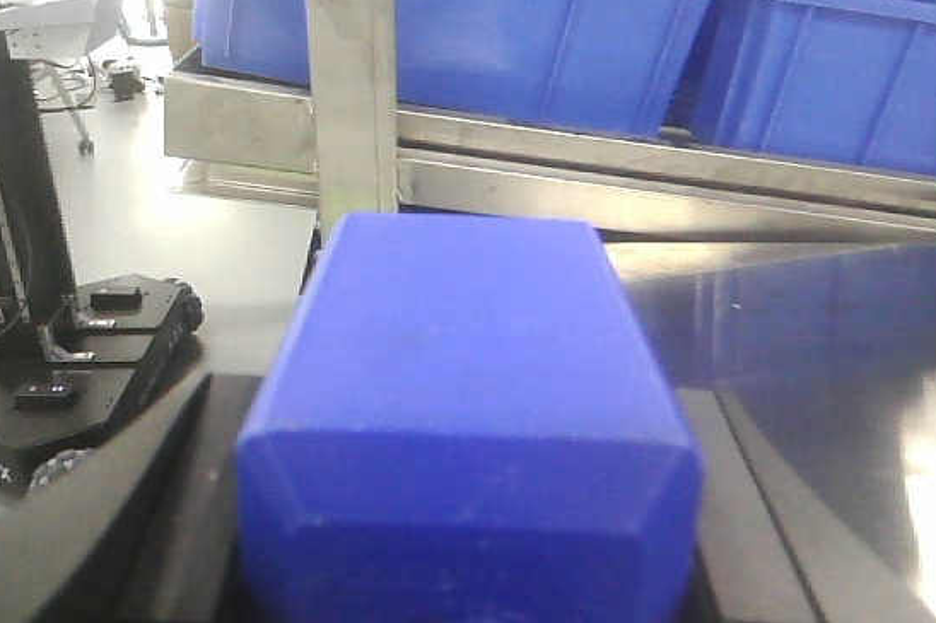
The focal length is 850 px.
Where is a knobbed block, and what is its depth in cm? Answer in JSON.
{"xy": [465, 381], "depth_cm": 8.2}
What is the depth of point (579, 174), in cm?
70.7
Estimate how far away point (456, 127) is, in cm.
70.1
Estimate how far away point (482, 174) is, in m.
0.68
